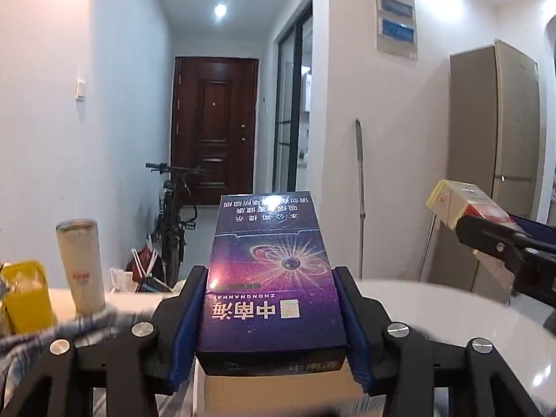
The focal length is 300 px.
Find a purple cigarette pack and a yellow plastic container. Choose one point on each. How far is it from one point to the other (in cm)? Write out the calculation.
Purple cigarette pack: pixel (271, 317), depth ≈ 9.2 cm
Yellow plastic container: pixel (29, 308), depth ≈ 34.4 cm
Gap across the image ≈ 43.1 cm
Depth gap = 34.4 - 9.2 = 25.2 cm
Distance = √(gap across the image² + depth gap²) = √(43.1² + 25.2²) = 49.9 cm
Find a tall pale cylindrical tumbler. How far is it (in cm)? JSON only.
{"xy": [77, 237], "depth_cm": 42.3}
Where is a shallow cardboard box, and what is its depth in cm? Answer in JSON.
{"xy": [226, 410], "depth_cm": 24.2}
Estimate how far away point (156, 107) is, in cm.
295.8
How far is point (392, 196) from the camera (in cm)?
175.5
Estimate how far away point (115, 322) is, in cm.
38.8
